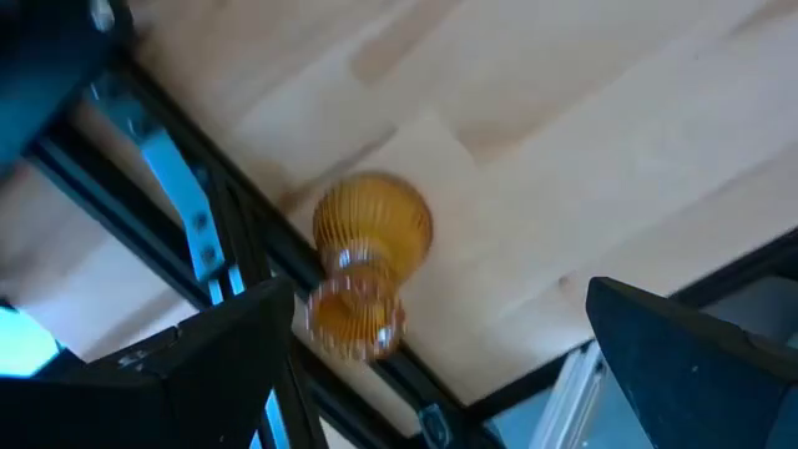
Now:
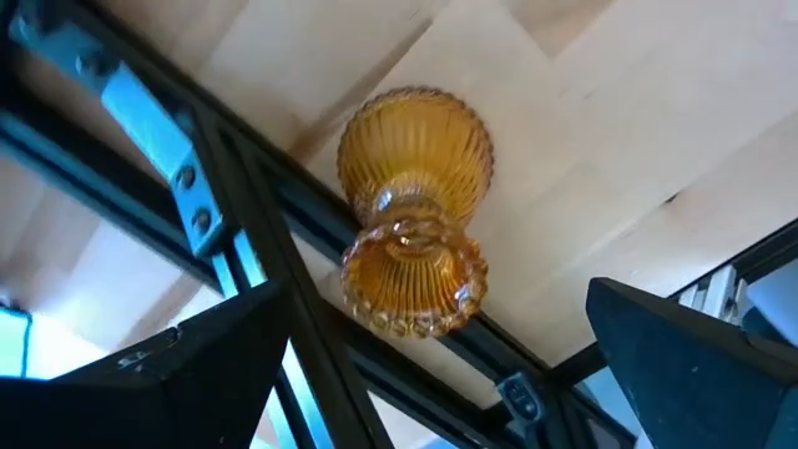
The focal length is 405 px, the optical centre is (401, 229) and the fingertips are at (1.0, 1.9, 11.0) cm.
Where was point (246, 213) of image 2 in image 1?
[239, 252]
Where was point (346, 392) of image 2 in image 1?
[299, 403]
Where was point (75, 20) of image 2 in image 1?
[132, 91]
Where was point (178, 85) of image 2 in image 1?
[201, 146]
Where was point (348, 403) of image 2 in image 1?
[300, 411]
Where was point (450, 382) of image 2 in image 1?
[381, 409]
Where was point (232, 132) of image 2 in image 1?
[236, 187]
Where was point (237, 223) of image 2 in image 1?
[233, 260]
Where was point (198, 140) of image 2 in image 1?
[211, 191]
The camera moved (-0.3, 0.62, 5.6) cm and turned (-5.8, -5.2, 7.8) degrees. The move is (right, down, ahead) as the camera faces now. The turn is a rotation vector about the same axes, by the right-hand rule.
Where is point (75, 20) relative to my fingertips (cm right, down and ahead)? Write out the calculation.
In image 1: (132, 91)
Lens distortion: small
With the camera's turn undone = (132, 91) rotated by (5.8, 5.2, -7.8) degrees = (156, 88)
Disparity in x = 156 − 75 = 81 px
Pixels from centre = 156 − 401 = -245 px
Depth = (focal length × move right − pixels from centre × move ahead) / disparity = (405 × (-0.3) − (-245) × 5.6) / 81 = (-121.5 − (-1372)) / 81 = 1250.5 / 81 = 15.4 cm
Right of the camera ≈ -12.6 cm
Down from the camera ≈ -8.0 cm
Offset = (right, down, depth) − fingertips = (-12.6, -8.0, 15.4) − (1.0, 1.9, 11.0) = (-13.6, -9.9, 4.4) cm
Would the fingertips close on that exact spot? no
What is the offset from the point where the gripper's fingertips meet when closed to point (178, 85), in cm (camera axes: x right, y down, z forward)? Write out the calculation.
In image 1: (201, 146)
Lens distortion: small
With the camera's turn undone = (201, 146) rotated by (5.8, 5.2, -7.8) degrees = (229, 132)
Disparity in x = 229 − 178 = 51 px
Pixels from centre = 229 − 401 = -172 px
Depth = (focal length × move right − pixels from centre × move ahead) / disparity = (405 × (-0.3) − (-172) × 5.6) / 51 = (-121.5 − (-963.2)) / 51 = 841.7 / 51 = 16.5 cm
Right of the camera = (x − centre x) × depth / focal length = (178 − 401) × 16.5 / 405 = -9.1 cm
Down from the camera = (y − centre y) × depth / focal length = (85 − 229) × 16.5 / 405 = -5.9 cm
Offset = (right, down, depth) − fingertips = (-9.1, -5.9, 16.5) − (1.0, 1.9, 11.0) = (-10.1, -7.8, 5.5) cm
Would the fingertips close on that exact spot? no
